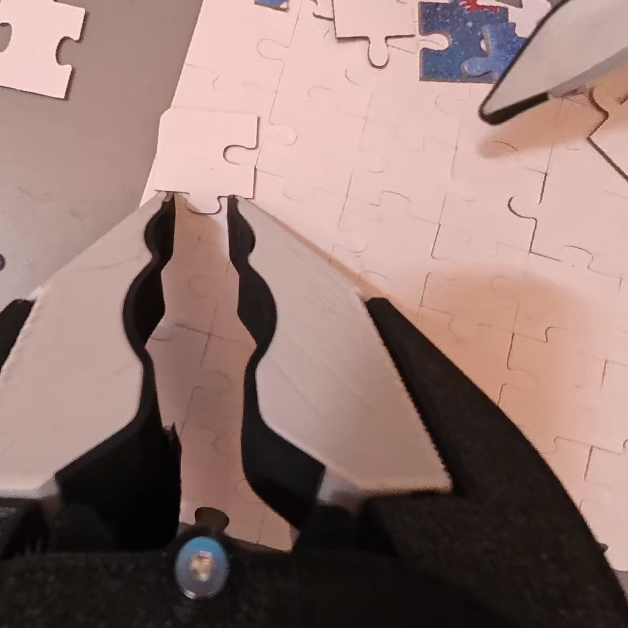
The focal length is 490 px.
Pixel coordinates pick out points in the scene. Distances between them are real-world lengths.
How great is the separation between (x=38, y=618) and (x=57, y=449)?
0.022 metres

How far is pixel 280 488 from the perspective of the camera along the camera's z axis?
80 mm

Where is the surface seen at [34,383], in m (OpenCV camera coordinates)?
(-0.044, 0.011, 0.071)

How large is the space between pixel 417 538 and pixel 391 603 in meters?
0.011

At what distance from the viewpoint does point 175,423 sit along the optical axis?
5.83 inches

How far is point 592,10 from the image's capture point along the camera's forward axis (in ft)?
0.382

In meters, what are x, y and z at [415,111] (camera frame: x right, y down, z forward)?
(0.031, -0.069, 0.167)

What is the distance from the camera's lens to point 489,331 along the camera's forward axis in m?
0.174

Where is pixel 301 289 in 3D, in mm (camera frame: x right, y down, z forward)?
(-4, -6, 99)

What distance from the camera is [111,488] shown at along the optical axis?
0.225 ft

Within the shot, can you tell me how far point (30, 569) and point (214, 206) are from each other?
11.7cm

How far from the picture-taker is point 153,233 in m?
0.109

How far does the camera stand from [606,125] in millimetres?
184

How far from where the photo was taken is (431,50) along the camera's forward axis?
16.8cm

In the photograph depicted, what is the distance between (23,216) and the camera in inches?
5.27
